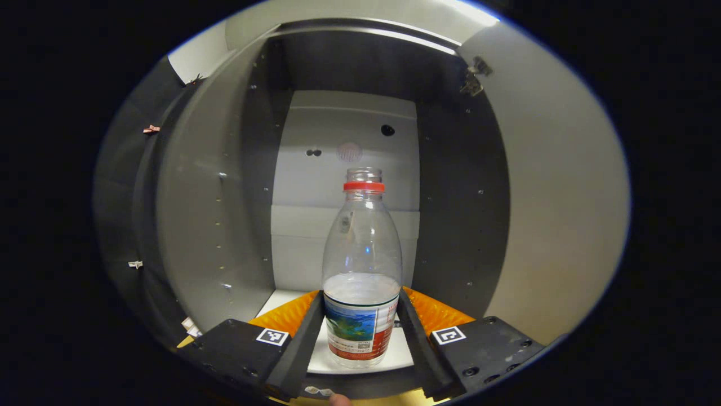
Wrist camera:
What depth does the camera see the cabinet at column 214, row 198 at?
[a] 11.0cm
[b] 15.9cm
[b] 15.9cm
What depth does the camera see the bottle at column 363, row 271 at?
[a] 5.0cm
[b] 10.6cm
[b] 10.6cm
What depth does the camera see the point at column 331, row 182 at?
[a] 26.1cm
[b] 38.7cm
[b] 38.7cm
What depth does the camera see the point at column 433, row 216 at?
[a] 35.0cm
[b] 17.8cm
[a] 35.0cm
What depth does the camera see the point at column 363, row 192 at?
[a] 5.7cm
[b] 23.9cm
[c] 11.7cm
[c] 11.7cm
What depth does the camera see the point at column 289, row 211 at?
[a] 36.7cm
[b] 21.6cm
[a] 36.7cm
